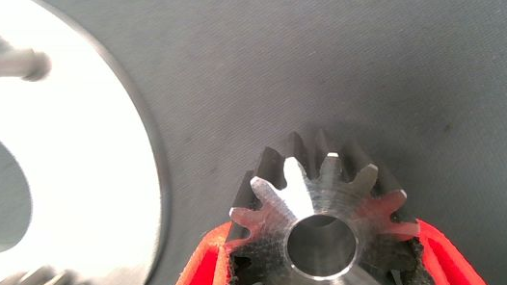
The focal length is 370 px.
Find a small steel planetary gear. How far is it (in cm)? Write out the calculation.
Location: (325, 243)
Endpoints: (241, 187), (390, 271)
Size in pixels = √((390 - 241)² + (271 - 187)²) = 171 px
Physical size ≈ 3.8 cm
Depth = focal length · physical size / size in pixels = 370 · 3.8 / 171 = 8.2 cm
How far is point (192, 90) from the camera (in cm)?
11.7
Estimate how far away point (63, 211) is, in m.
0.12
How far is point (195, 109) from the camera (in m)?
0.12
